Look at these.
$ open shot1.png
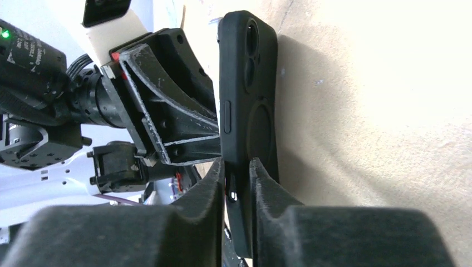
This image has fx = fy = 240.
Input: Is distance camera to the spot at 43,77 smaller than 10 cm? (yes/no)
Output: no
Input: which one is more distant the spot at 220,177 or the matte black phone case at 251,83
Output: the matte black phone case at 251,83
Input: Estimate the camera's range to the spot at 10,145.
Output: 22.3 cm
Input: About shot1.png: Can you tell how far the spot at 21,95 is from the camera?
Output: 18.4 cm
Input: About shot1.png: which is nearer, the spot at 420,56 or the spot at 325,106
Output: the spot at 420,56
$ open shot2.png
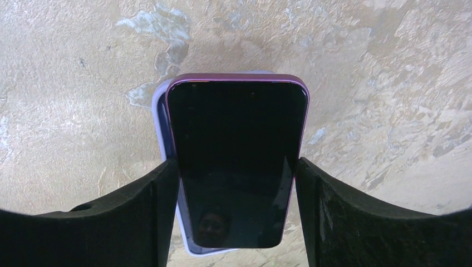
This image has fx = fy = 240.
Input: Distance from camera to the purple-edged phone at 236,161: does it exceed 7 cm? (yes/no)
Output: yes
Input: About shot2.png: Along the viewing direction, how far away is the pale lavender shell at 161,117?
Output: 13.1 cm
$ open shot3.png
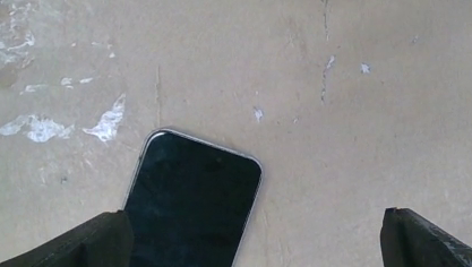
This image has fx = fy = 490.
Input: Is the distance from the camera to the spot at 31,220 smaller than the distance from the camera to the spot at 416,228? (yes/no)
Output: no
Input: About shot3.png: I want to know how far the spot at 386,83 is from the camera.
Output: 29.2 cm
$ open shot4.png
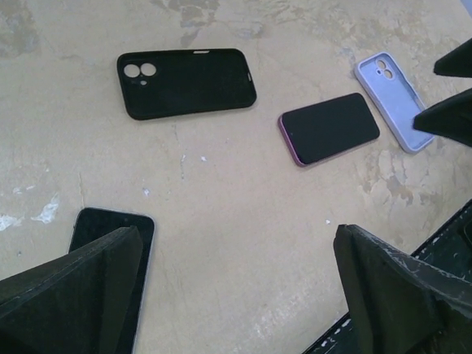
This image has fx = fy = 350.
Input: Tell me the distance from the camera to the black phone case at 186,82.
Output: 39.9 cm
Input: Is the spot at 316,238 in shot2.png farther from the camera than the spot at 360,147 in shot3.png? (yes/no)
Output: no
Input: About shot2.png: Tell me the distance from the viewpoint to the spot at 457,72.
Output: 18.1 cm
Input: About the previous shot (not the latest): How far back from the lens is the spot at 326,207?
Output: 29.3 cm
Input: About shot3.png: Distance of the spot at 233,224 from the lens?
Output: 28.3 cm
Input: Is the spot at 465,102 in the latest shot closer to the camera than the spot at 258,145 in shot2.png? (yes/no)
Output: no
